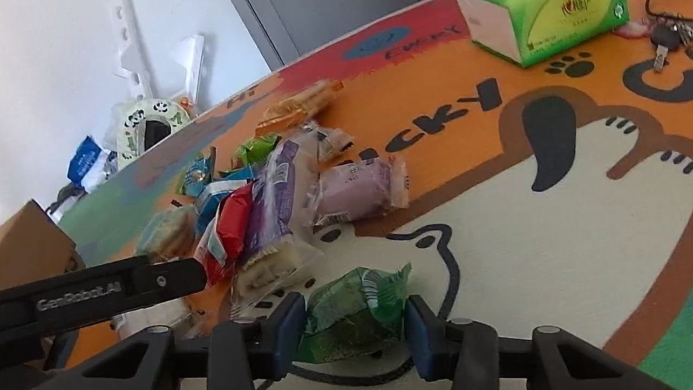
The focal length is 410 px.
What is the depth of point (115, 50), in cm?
165.8
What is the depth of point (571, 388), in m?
0.061
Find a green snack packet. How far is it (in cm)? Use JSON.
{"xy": [358, 311], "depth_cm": 12.1}
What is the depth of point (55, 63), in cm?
159.3
